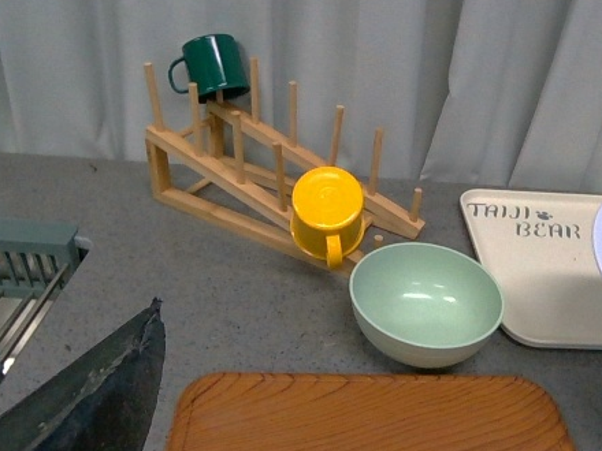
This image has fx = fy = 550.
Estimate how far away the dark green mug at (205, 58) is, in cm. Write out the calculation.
Physical size ≈ 7.4 cm
Opposite edges: (203, 36), (211, 98)
Apparent size = √((211 − 203)² + (98 − 36)²) = 63 px
Depth = focal length × physical size ÷ apparent size = 550 × 7.4 ÷ 63 = 64.6 cm
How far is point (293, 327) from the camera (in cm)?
51.5
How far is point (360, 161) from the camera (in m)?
0.750
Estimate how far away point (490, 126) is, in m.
0.729
